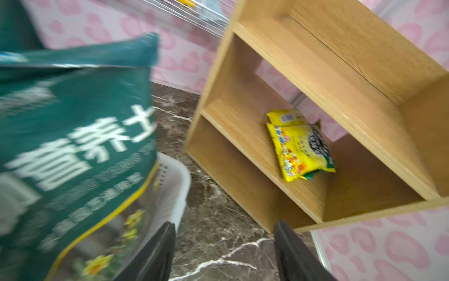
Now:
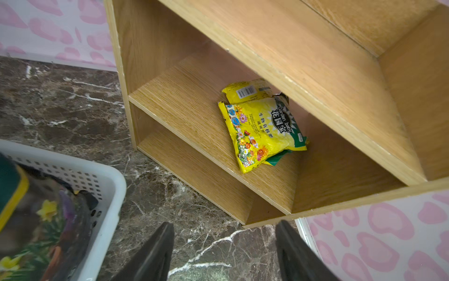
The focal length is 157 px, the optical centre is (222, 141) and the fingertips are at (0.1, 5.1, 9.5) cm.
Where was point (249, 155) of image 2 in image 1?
[292, 168]
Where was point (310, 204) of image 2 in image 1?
[340, 214]
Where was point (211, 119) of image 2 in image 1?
[259, 135]
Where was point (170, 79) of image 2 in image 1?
[228, 101]
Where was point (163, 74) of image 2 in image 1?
[224, 96]
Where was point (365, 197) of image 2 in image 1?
[391, 208]
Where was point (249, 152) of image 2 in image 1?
[292, 165]
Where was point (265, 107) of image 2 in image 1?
[303, 132]
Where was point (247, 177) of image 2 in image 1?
[288, 186]
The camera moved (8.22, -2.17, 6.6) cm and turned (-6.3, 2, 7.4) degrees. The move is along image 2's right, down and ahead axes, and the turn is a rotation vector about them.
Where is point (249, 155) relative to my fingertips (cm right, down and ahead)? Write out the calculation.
Match in image 1: (292, 168)
Lens distortion: small
With the camera's turn undone = (292, 168) rotated by (6.3, -2, -7.4) degrees = (287, 142)
Parallax in x = 287 - 249 = 38 px
Pixels from centre = 287 - 222 = 65 px
Depth = (focal length * move right - pixels from centre * move ahead) / parallax = (157 * 8.22 - 65 * 6.6) / 38 = (1290.54 - 429) / 38 = 861.54 / 38 = 22.7 cm
Right of the camera = (x - centre x) * depth / focal length = (249 - 222) * 22.7 / 157 = 3.9 cm
Down from the camera = (y - centre y) * depth / focal length = (155 - 141) * 22.7 / 157 = 2.0 cm
From the fingertips = (right, down, depth) - fingertips = (3.9, 2.0, 22.7) - (0.1, 5.1, 9.5) = (3.8, -3.1, 13.2) cm
Between the fingers? no
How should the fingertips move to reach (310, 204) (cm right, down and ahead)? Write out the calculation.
Match in image 1: (340, 214)
Lens distortion: small
With the camera's turn undone = (340, 214) rotated by (6.3, -2, -7.4) degrees = (334, 178)
Parallax in y = 178 - 204 = -26 px
Pixels from centre = 178 - 141 = 37 px
Depth = (focal length * move down - pixels from centre * move ahead) / parallax = (157 * (-2.17) - 37 * 6.6) / (-26) = (-340.69 - 244.2) / (-26) = -584.89 / (-26) = 22.5 cm
Right of the camera ≈ 12.6 cm
Down from the camera ≈ 8.4 cm
From the fingertips = (right, down, depth) - fingertips = (12.6, 8.4, 22.5) - (0.1, 5.1, 9.5) = (12.5, 3.3, 13.0) cm
Between the fingers? no
